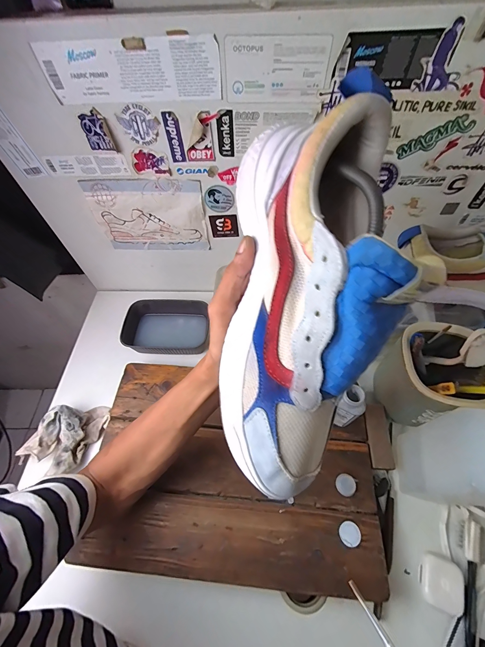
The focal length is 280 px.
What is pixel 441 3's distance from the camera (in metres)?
0.274

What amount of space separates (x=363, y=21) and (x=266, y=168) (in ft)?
0.722

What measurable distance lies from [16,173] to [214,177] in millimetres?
321

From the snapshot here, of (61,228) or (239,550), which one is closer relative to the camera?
(239,550)

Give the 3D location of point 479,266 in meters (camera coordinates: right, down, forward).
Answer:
(0.336, -0.080, 0.400)

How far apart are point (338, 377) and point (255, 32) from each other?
14.19 inches

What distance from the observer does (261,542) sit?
0.372 meters

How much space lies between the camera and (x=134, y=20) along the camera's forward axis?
11.51 inches

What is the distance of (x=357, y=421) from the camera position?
0.450 meters

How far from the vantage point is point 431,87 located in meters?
0.328

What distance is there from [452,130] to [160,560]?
670 mm

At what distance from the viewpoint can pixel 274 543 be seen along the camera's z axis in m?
0.370

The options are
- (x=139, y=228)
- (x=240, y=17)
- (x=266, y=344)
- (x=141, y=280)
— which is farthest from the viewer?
(x=141, y=280)

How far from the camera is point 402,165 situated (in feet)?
1.327

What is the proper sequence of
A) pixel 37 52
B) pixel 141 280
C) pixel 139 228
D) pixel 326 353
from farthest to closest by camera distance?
pixel 141 280 → pixel 139 228 → pixel 37 52 → pixel 326 353

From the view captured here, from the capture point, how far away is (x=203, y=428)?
1.500 feet

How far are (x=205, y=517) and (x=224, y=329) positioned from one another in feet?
0.998

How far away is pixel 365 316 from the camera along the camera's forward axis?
0.157 metres

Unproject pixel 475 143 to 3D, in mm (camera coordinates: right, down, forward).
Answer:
(310, -241, 376)

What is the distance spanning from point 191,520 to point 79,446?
8.83 inches

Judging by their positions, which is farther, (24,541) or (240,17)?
(240,17)

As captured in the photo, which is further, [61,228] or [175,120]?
[61,228]

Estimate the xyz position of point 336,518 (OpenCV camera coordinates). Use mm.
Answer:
(127, 265, 383)
